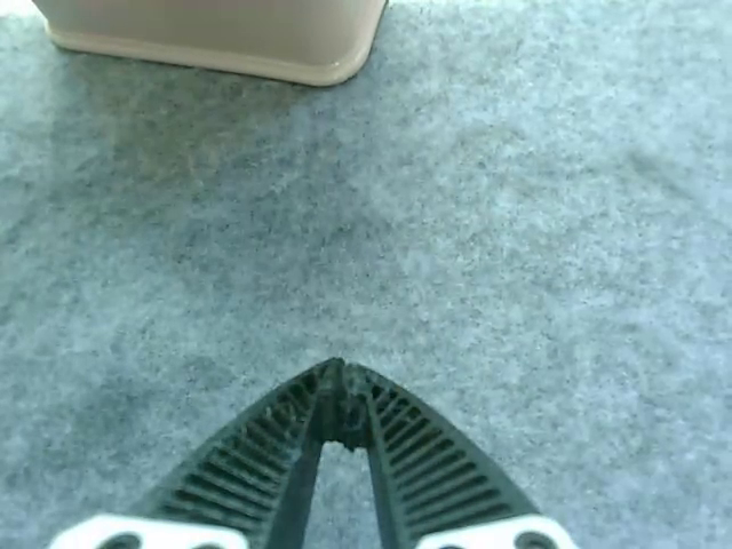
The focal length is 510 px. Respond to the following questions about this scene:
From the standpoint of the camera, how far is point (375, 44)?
0.212 m

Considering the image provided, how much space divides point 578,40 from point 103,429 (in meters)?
0.222

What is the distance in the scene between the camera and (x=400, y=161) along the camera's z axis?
19.0 centimetres

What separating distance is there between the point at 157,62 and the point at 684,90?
20.9cm

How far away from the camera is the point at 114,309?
0.573 ft

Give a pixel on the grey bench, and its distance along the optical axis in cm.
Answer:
(515, 229), 17.7 cm

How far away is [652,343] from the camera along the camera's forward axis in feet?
0.526

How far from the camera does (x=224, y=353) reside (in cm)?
16.7

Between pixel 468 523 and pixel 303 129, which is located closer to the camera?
pixel 468 523

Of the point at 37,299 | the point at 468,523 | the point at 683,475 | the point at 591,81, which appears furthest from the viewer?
the point at 591,81

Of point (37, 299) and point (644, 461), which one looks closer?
point (644, 461)

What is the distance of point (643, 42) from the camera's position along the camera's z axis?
20.4 cm

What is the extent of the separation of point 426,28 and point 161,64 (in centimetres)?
11.1

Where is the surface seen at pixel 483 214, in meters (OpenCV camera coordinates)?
(0.036, -0.021, 0.180)

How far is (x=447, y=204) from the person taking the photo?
18.2 centimetres

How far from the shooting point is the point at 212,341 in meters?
0.169

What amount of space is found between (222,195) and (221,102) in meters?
0.043

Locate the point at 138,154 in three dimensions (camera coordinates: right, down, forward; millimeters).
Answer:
(-92, -46, 198)
